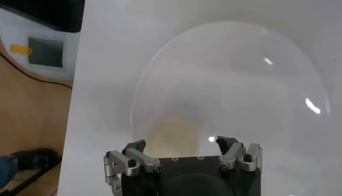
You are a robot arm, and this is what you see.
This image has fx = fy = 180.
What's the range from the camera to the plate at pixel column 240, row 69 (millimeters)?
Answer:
298 millimeters
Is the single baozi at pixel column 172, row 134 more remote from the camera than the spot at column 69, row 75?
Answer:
no
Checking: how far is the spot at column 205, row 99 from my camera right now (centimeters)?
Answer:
30.0 centimeters
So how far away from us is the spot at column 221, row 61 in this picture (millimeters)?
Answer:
296 millimeters
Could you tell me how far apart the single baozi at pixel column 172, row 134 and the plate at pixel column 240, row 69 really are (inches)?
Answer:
6.3 inches
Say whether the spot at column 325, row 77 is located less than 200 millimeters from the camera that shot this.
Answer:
no
